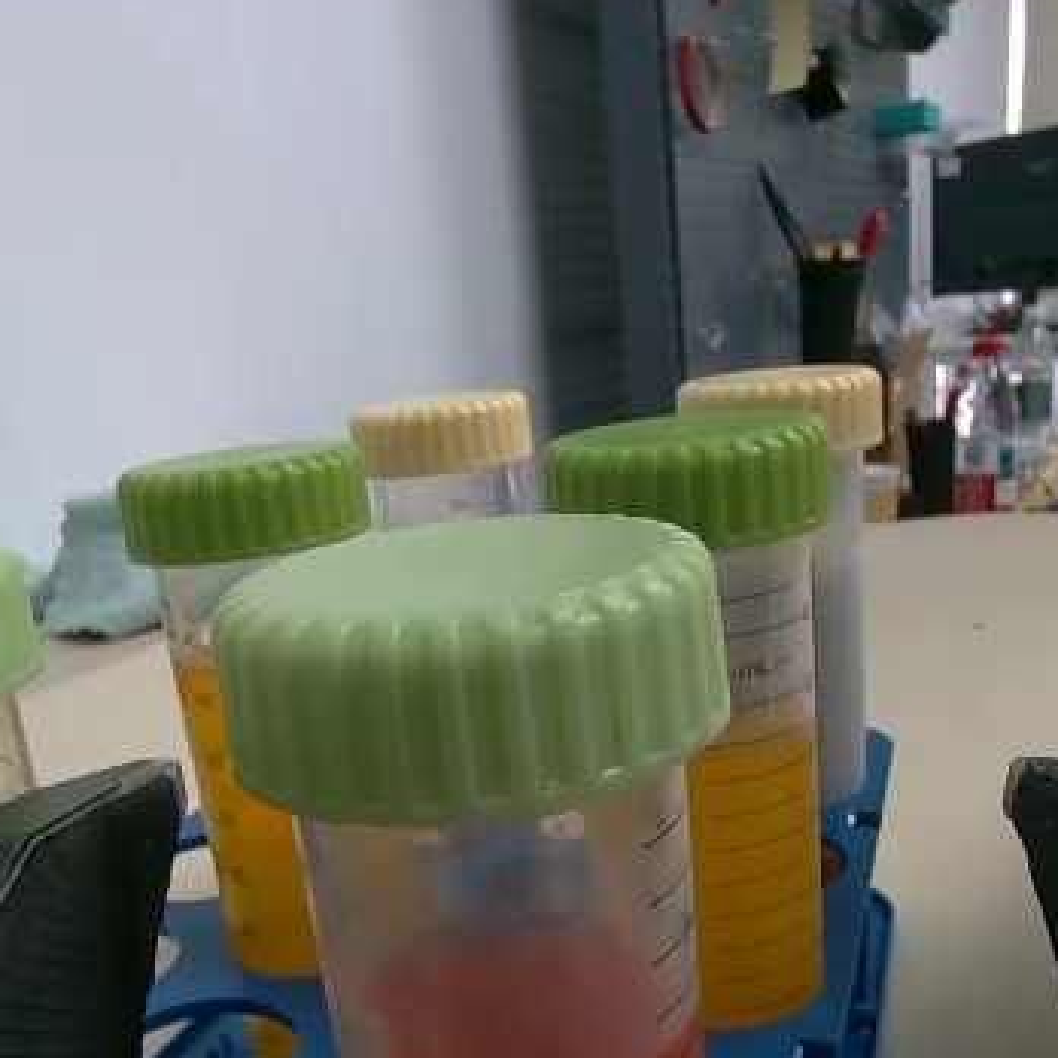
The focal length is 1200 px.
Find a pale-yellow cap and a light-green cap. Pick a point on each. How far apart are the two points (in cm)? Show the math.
Pale-yellow cap: pixel (448, 433), depth ~ 24.3 cm
Light-green cap: pixel (518, 664), depth ~ 7.8 cm
Difference across the image ~ 5.2 cm
Depth difference = 24.3 - 7.8 = 16.5 cm
Distance = sqrt(difference across the image**2 + depth difference**2) = sqrt(5.2**2 + 16.5**2) = 17.3 cm
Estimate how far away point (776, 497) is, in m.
0.150
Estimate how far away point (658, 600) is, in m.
0.083
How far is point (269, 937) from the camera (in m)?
0.194
